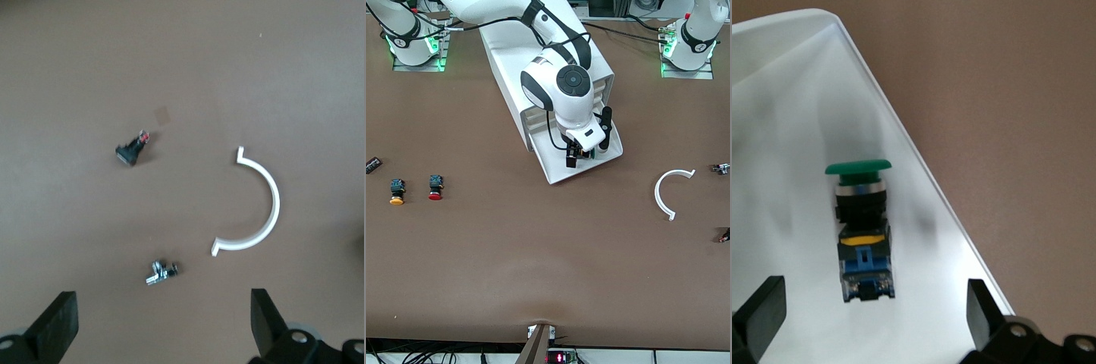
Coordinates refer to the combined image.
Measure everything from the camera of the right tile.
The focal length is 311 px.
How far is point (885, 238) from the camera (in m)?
0.172
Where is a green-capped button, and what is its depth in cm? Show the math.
Pixel: (861, 228)
Edges: (857, 162), (867, 300)
Span in the image = √((867 - 857)² + (300 - 162)²) = 138 px
Physical span ≈ 7.8 cm
Depth = focal length × physical span / span in the image = 311 × 7.8 / 138 = 17.6 cm
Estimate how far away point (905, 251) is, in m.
0.205
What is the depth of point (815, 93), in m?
0.197
